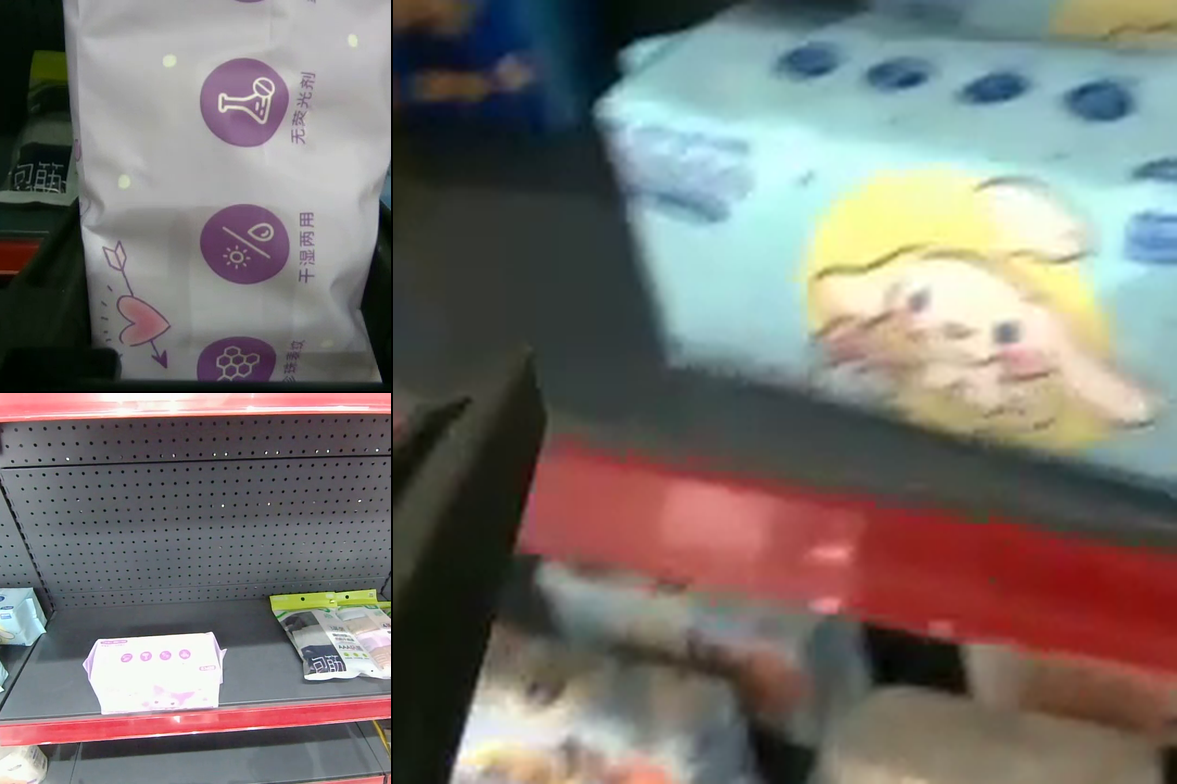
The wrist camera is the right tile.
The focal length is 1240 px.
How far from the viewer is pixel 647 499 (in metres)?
0.42

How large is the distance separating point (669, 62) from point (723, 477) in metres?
0.13

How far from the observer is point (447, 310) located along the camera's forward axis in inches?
19.89

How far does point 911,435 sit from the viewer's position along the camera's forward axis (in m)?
0.39

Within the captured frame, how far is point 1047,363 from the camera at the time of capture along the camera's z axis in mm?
334

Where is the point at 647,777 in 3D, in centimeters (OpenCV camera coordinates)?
(-7.7, 22.0, 71.2)

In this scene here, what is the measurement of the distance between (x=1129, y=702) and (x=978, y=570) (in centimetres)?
40.4

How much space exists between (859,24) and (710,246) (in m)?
0.09

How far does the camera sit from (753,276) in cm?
38.7

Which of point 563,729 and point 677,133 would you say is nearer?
point 677,133

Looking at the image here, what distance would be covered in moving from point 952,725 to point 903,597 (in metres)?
0.24

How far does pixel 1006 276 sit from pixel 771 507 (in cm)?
11.4

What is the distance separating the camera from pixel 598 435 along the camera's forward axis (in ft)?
1.40

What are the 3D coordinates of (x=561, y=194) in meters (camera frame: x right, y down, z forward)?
(-0.098, -0.087, 0.568)

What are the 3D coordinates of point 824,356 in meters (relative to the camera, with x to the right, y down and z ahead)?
(0.013, -0.011, 0.388)

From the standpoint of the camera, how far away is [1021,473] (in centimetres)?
36.7

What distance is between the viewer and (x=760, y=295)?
390 millimetres

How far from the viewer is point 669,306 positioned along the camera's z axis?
42.4 centimetres

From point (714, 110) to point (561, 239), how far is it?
179 millimetres
